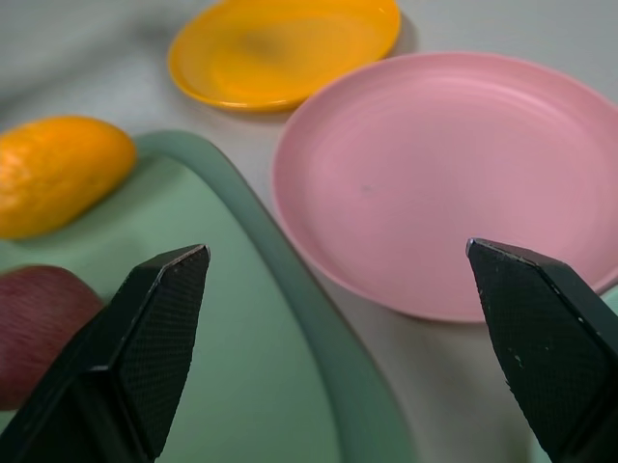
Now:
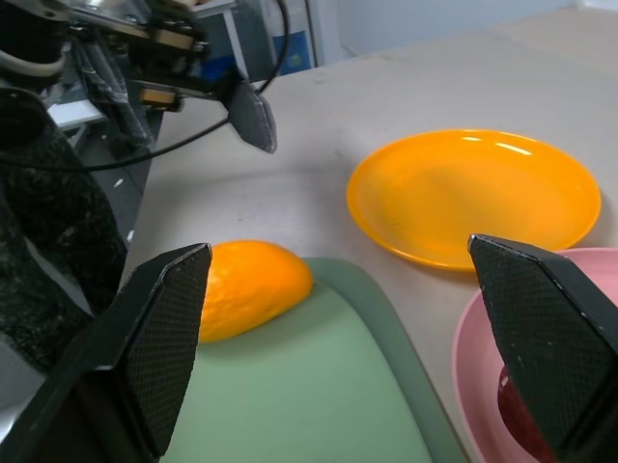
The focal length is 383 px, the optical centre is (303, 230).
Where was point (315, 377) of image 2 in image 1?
[157, 235]
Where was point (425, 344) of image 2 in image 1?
[258, 180]
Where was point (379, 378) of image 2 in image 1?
[216, 218]
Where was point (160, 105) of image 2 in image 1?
out of view
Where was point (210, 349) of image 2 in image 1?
[46, 243]
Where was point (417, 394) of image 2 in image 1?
[252, 220]
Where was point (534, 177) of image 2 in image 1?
[350, 16]
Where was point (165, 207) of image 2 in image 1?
out of view
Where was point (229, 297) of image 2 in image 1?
[39, 177]
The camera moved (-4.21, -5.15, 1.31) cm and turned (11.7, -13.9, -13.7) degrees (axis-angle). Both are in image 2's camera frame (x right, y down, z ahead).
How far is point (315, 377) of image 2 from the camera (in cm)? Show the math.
Same point in image 1: (157, 235)
Lens distortion: small
Corrected for the turn = (157, 235) rotated by (-11.7, 13.9, 13.7) degrees = (248, 289)
Disparity in y = 289 − 377 = -88 px
Pixels from centre = 289 − 230 = 59 px
Depth = (focal length × move down − pixels from centre × move ahead) ÷ disparity = (383 × (-5.15) − 59 × 1.31) ÷ (-88) = (-1972.45 − 77.29) ÷ (-88) = -2049.74 ÷ (-88) = 23.3 cm
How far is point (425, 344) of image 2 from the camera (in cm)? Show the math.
Same point in image 1: (258, 180)
Lens distortion: small
Corrected for the turn = (258, 180) rotated by (-11.7, 13.9, 13.7) degrees = (355, 260)
Disparity in y = 260 − 344 = -84 px
Pixels from centre = 260 − 230 = 30 px
Depth = (focal length × move down − pixels from centre × move ahead) ÷ disparity = (383 × (-5.15) − 30 × 1.31) ÷ (-84) = (-1972.45 − 39.3) ÷ (-84) = -2011.75 ÷ (-84) = 23.9 cm
